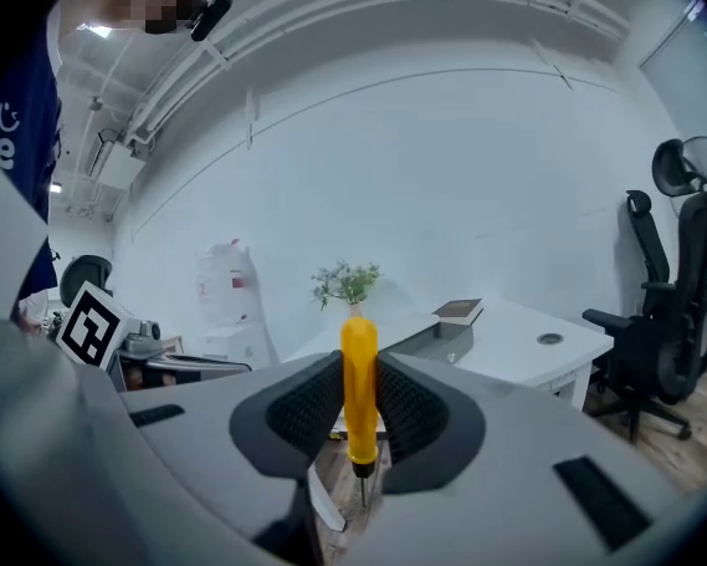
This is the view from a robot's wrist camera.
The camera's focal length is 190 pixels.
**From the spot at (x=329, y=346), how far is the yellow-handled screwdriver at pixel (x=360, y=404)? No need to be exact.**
68 centimeters

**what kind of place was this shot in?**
It's an indoor room with white walls, office chairs and a white table, like an office or lab.

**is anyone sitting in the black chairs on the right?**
No, the black chairs on the right are empty.

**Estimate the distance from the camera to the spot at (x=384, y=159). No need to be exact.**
87 centimeters

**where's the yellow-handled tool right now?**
between the gripper's two fingers

